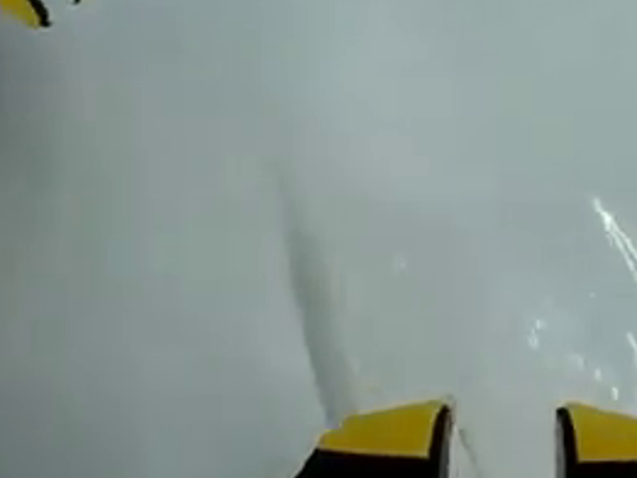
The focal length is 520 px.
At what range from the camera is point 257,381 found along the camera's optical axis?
169 millimetres

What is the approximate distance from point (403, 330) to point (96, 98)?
167 millimetres

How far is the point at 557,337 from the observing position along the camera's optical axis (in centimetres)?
17.9

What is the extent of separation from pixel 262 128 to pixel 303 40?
59 millimetres

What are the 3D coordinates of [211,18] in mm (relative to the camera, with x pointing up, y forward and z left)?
(108, 246, 61)

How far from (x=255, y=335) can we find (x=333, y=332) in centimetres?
2.7

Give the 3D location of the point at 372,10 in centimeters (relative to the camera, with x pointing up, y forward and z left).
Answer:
(12.2, 25.8, -2.4)

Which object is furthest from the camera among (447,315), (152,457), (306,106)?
(306,106)

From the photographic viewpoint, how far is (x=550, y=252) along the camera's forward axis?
196 mm

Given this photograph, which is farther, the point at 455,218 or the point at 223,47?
the point at 223,47

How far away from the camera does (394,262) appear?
19.1 centimetres

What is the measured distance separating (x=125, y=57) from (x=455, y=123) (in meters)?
0.164

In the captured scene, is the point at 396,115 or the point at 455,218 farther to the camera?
the point at 396,115

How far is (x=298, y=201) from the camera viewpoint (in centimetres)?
20.1

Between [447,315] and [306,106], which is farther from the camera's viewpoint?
[306,106]

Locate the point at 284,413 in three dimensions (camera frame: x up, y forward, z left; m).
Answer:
(-0.057, 0.165, 0.014)

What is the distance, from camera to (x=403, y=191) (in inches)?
8.14

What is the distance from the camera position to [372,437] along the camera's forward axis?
9.3 centimetres

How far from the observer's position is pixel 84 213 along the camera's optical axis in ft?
0.632

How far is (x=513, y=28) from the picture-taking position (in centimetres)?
26.3

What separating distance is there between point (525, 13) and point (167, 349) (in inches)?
10.49

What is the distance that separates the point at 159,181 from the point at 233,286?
0.175 feet

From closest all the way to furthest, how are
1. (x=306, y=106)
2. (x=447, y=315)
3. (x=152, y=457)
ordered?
(x=152, y=457), (x=447, y=315), (x=306, y=106)
